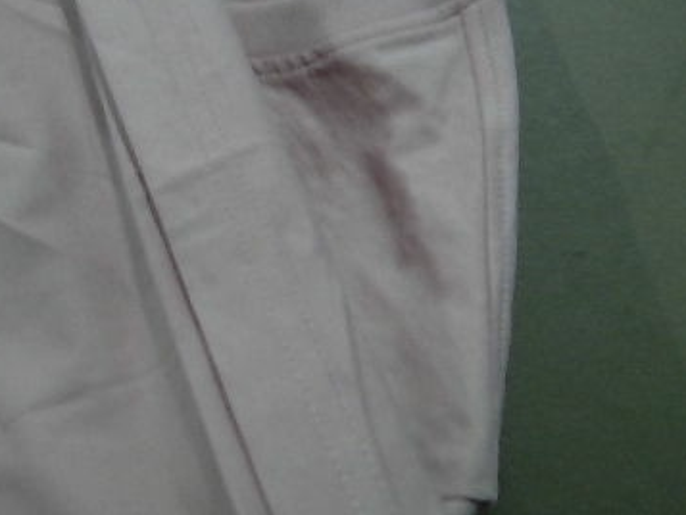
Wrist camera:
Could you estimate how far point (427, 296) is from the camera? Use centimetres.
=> Its depth is about 23.4 centimetres.
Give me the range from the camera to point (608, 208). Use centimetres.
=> Roughly 23.8 centimetres.
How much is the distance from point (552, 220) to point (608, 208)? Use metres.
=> About 0.015 metres, straight-line.
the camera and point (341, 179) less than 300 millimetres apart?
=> Yes
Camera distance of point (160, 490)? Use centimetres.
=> Depth: 22.6 centimetres.
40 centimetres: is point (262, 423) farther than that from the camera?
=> No
